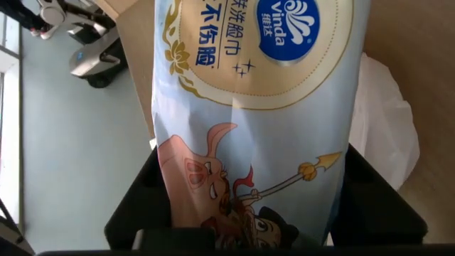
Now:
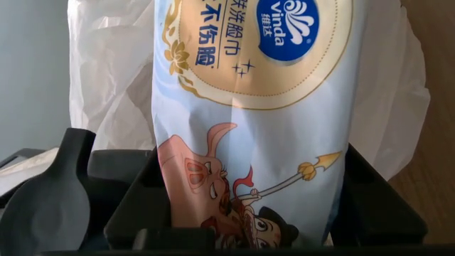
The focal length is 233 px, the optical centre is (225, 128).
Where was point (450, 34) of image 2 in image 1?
[418, 41]
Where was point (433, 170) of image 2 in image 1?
[448, 161]
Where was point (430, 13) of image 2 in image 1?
[395, 31]
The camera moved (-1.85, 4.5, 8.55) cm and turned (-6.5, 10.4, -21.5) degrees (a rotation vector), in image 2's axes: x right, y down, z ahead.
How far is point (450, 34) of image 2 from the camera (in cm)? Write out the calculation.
Same point in image 1: (418, 41)
Lens distortion: small
Without the rotation = (418, 41) rotated by (6.5, -10.4, 21.5) degrees = (380, 87)
Disparity in x = 380 − 450 = -70 px
Pixels from centre = 380 − 225 = 155 px
Depth = (focal length × move right − pixels from centre × move ahead) ÷ disparity = (233 × (-1.85) − 155 × 8.55) ÷ (-70) = (-431.05 − 1325.25) ÷ (-70) = -1756.3 ÷ (-70) = 25.1 cm
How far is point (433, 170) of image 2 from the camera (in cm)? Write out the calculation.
Same point in image 1: (448, 161)
Lens distortion: small
Without the rotation = (448, 161) rotated by (6.5, -10.4, 21.5) degrees = (357, 193)
Disparity in x = 357 − 433 = -76 px
Pixels from centre = 357 − 225 = 132 px
Depth = (focal length × move right − pixels from centre × move ahead) ÷ disparity = (233 × (-1.85) − 132 × 8.55) ÷ (-76) = (-431.05 − 1128.6) ÷ (-76) = -1559.65 ÷ (-76) = 20.5 cm
